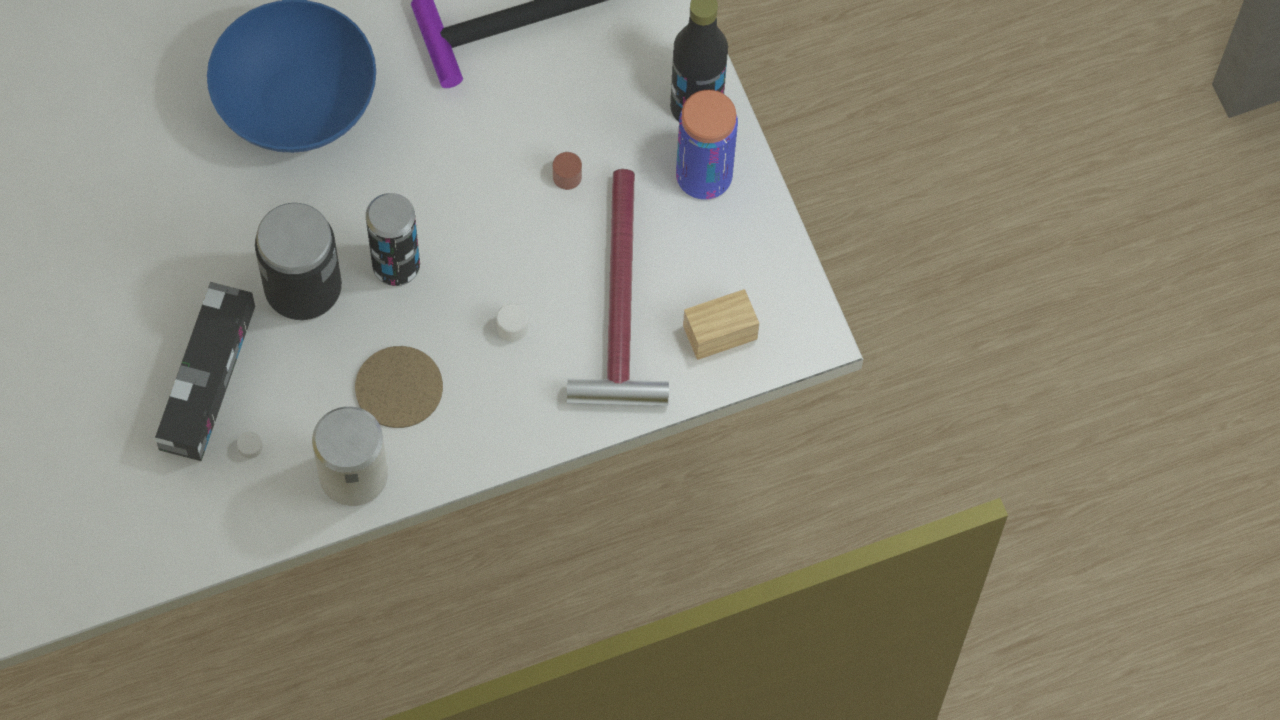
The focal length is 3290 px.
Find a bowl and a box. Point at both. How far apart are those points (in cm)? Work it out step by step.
Bowl: at (291, 75), depth ≈ 371.6 cm
Box: at (205, 371), depth ≈ 353.5 cm
Offset in the image plane ≈ 34.2 cm
Depth offset = 371.6 - 353.5 = 18.1 cm
Total distance = √(offset in the image plane² + depth offset²) = √(34.2² + 18.1²) = 38.7 cm
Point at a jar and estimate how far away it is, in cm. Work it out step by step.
Location: (706, 144)
Opposite edges: (678, 142), (735, 147)
Span in pixels = √((735 - 678)² + (147 - 142)²) = 57 px
Real span ≈ 6.2 cm
Distance from the camera = focal length · real span / span in pixels = 3290 · 6.2 / 57 = 357.9 cm
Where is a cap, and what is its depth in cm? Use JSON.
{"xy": [249, 445], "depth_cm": 353.0}
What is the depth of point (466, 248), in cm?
364.0
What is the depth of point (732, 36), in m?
4.768
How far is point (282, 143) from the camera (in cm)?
366.9
